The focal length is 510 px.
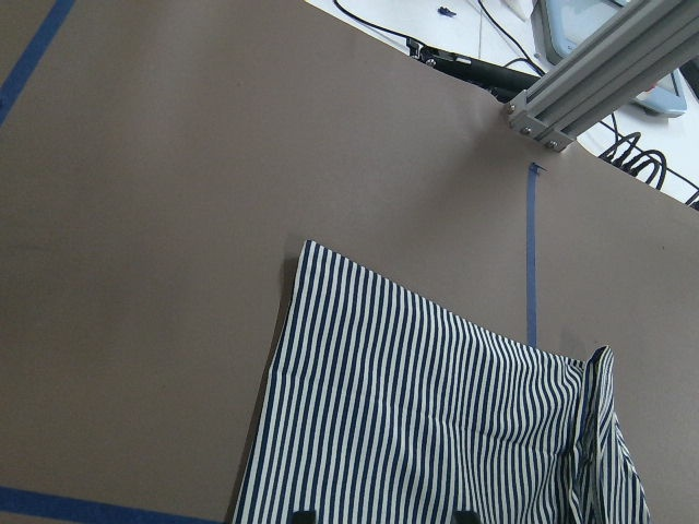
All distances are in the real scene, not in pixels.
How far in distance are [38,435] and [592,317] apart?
421 mm

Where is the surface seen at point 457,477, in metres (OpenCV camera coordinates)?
(0.069, 0.137, 0.327)

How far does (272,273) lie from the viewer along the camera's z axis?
33.1 centimetres

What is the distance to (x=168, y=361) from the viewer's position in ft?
0.928

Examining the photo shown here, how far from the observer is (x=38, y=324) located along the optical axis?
26.1 centimetres

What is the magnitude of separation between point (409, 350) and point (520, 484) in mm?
124

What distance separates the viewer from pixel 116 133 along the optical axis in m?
0.316

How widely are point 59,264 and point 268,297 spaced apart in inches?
4.64

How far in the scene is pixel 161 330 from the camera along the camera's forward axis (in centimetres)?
28.7

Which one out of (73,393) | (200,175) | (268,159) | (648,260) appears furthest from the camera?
(648,260)

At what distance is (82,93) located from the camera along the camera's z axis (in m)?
0.315

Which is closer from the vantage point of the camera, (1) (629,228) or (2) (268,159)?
(2) (268,159)

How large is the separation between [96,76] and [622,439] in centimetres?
47.2

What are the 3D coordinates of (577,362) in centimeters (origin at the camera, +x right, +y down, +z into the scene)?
(18.6, 8.0, 41.6)

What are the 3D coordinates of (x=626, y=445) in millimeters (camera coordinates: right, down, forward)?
(227, 149, 416)

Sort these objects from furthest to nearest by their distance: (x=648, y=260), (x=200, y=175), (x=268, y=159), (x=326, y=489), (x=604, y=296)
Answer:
(x=648, y=260), (x=604, y=296), (x=268, y=159), (x=200, y=175), (x=326, y=489)

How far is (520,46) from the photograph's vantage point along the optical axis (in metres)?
0.748

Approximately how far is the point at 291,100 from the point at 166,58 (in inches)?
3.58

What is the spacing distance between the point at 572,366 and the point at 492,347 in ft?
0.281

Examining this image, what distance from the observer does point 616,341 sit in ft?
1.488

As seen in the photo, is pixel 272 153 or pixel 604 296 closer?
pixel 272 153

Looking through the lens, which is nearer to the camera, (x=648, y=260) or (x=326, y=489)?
(x=326, y=489)

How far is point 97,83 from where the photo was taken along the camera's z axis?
0.322 m
